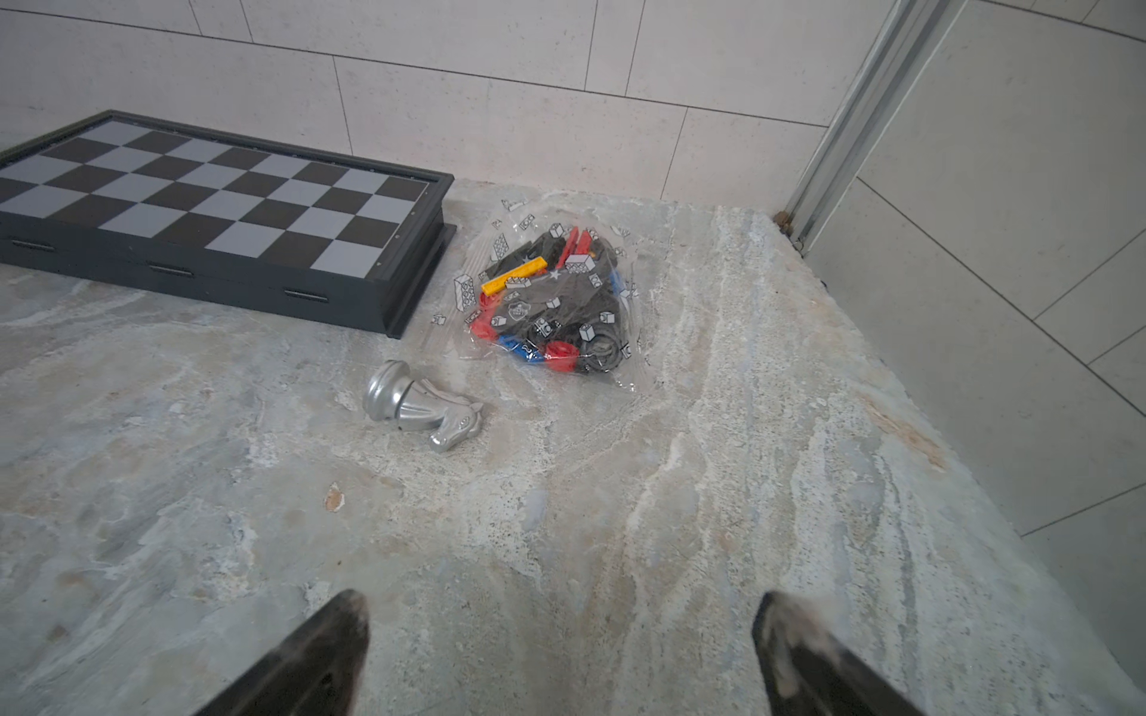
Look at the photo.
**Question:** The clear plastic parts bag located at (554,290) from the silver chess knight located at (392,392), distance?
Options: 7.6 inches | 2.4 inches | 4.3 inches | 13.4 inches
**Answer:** 4.3 inches

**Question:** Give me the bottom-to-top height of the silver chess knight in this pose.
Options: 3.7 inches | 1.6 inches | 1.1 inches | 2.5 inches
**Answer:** 1.1 inches

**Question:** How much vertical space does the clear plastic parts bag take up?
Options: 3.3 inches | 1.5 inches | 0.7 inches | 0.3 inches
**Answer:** 1.5 inches

